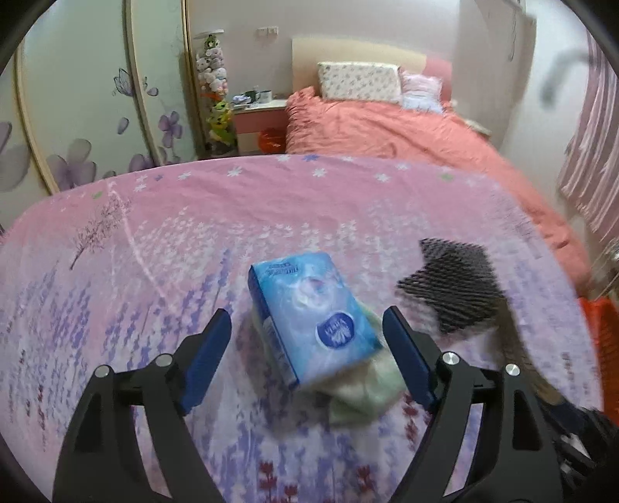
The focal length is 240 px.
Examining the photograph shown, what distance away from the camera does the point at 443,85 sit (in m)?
1.48

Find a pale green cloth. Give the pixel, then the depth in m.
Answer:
[363, 390], 0.107 m

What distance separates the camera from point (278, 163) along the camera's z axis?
30.0cm

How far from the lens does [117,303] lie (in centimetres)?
15.2

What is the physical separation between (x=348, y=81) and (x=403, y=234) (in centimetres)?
175.6

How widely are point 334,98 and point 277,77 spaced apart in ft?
1.82

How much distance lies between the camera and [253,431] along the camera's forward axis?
10.3 centimetres

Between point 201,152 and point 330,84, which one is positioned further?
point 201,152

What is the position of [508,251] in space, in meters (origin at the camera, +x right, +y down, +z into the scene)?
(0.228, -0.002, 0.198)

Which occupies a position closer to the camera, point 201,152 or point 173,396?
point 173,396

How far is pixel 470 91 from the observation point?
5.041ft

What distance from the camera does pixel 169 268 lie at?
18.0 centimetres

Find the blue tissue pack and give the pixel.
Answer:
(309,313)

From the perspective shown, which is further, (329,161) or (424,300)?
(329,161)

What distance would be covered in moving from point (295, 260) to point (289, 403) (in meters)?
0.09

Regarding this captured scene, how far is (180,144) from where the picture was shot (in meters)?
1.51

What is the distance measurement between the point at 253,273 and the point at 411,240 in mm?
149

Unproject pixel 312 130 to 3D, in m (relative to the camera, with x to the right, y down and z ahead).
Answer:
(0.022, -0.607, 1.068)

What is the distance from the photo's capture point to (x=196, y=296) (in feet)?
0.54
